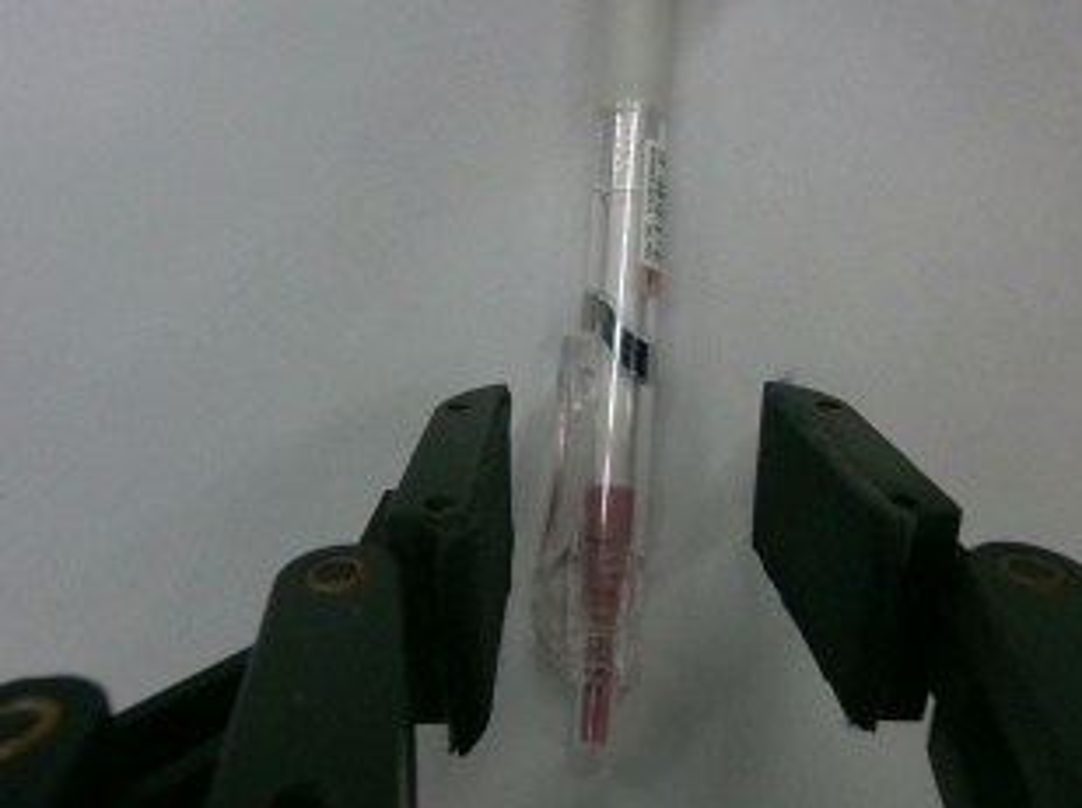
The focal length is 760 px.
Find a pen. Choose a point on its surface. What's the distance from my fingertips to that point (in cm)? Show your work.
Where the fingertips would meet: pixel (639, 442), depth ≈ 11.4 cm
Pen: pixel (586, 582), depth ≈ 10.9 cm
Forward = object depth − fingertip depth = 10.9 − 11.4 = -0.5 cm
Right of the fingertips ≈ -0.8 cm
Down from the fingertips ≈ 2.0 cm
Straight-line distance = √(forward² + right² + down²) = √((-0.5)² + (-0.8)² + 2.0²) = 2.2 cm
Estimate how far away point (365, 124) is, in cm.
12.8
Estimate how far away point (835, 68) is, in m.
0.132
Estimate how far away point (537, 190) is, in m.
0.127
